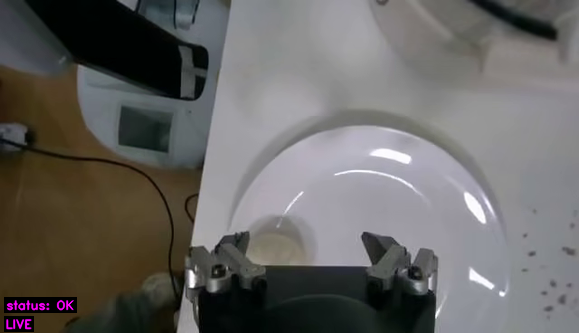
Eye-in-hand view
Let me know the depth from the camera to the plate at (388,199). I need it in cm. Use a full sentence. From the lens, the plate at (388,199) is about 35.1 centimeters away.
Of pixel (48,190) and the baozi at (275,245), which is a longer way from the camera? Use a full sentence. Checking pixel (48,190) against the baozi at (275,245), the farther from the camera turns out to be pixel (48,190).
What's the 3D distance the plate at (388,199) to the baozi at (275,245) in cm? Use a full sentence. The estimated distance from the baozi at (275,245) to the plate at (388,199) is 14.4 centimeters.
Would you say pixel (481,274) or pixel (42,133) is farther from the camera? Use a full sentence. As for pixel (481,274) and pixel (42,133), the farther away is pixel (42,133).
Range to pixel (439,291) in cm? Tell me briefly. The range from the camera to pixel (439,291) is 34.6 centimeters.
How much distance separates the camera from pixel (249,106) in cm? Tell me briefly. The scene depth at pixel (249,106) is 37.4 centimeters.
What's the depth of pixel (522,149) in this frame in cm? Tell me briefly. The z-distance from the camera to pixel (522,149) is 35.3 centimeters.
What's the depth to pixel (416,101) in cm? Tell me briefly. From the lens, pixel (416,101) is about 36.2 centimeters away.
